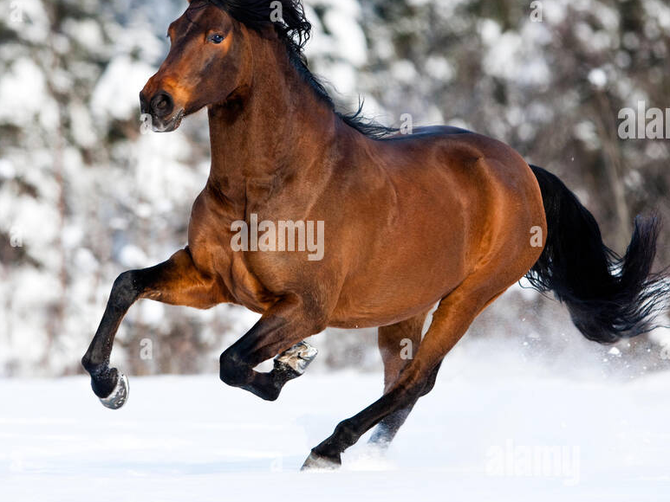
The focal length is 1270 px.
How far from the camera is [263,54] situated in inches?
203

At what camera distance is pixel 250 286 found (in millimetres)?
5171

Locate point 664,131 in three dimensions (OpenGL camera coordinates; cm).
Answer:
(450, 163, -1756)

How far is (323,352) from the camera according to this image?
13629 millimetres

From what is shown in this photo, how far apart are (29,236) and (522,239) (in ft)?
36.9

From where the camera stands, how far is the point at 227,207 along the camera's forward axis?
5.13 metres

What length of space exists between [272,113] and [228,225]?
19.3 inches

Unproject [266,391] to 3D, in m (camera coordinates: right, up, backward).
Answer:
(-0.28, -0.58, -5.17)

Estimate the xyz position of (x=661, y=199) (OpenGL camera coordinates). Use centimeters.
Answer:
(437, 69, -1719)

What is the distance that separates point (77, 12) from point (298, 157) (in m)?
15.3

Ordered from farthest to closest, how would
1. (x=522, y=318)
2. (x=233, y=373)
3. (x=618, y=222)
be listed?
(x=618, y=222) > (x=522, y=318) > (x=233, y=373)

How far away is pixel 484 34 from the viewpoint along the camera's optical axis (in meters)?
19.2

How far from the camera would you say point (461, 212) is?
5.97 metres

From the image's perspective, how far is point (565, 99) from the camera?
58.9 feet

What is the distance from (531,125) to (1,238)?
24.5 feet

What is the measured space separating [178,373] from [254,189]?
814 cm

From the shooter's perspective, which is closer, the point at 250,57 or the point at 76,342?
the point at 250,57

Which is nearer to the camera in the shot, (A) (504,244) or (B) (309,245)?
(B) (309,245)

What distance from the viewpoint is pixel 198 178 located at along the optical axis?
16226 millimetres

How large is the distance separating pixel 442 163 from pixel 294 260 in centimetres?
122

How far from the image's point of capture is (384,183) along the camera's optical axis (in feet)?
18.0

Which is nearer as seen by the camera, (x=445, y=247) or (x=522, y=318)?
(x=445, y=247)

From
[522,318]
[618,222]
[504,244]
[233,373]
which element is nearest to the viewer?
[233,373]
